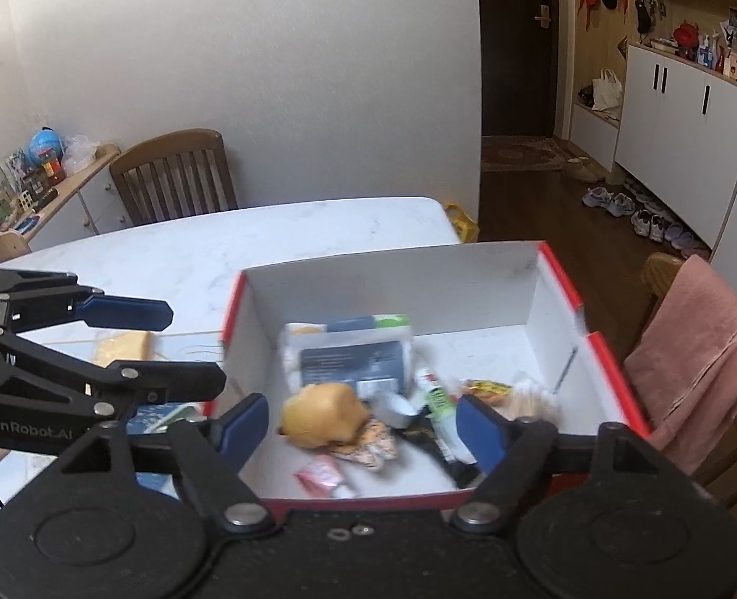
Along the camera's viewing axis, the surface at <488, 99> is 252.8 centimeters out.
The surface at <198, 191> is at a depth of 122.7 centimeters.
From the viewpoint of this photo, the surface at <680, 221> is 165.0 centimeters away.
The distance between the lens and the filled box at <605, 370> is 22.6 centimeters.
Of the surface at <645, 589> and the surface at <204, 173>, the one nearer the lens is the surface at <645, 589>.
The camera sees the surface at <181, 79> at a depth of 102.6 centimeters.
